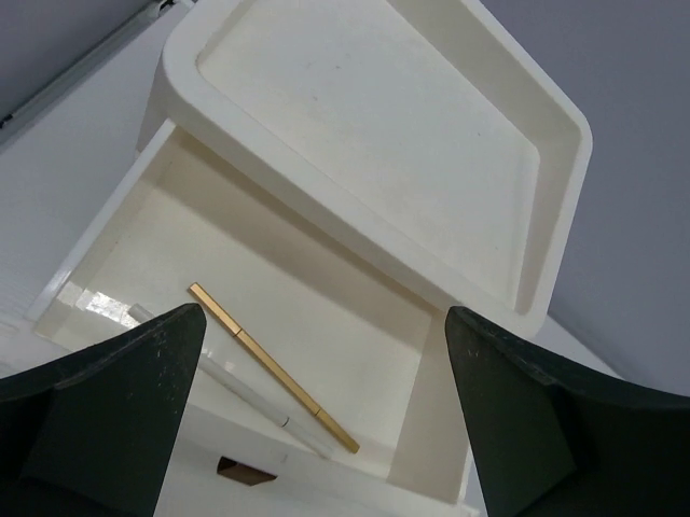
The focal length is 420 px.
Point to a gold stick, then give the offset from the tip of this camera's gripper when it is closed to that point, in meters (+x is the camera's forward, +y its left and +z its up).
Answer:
(276,367), offset (0.117, 0.035, -0.048)

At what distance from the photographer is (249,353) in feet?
0.86

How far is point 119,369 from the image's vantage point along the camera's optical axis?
93mm

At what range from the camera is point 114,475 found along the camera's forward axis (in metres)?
0.09

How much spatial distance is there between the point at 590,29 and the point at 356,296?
0.32 meters

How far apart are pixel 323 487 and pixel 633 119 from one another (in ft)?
1.49

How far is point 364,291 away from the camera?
12.37 inches

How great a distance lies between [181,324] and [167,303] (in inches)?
5.05

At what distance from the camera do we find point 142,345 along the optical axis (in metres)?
0.10

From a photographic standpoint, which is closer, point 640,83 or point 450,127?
point 450,127

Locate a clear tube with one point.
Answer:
(243,386)

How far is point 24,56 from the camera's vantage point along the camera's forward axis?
0.36 m

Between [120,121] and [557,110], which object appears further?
[120,121]

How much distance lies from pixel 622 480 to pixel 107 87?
50.6 cm

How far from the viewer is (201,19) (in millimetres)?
193

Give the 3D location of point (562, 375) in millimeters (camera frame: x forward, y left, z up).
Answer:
(84, -44, -22)

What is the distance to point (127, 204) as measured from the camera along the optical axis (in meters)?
0.20

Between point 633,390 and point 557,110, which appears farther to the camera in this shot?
point 557,110

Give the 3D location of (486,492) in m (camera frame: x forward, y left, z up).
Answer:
(0.111, -0.039, -0.060)
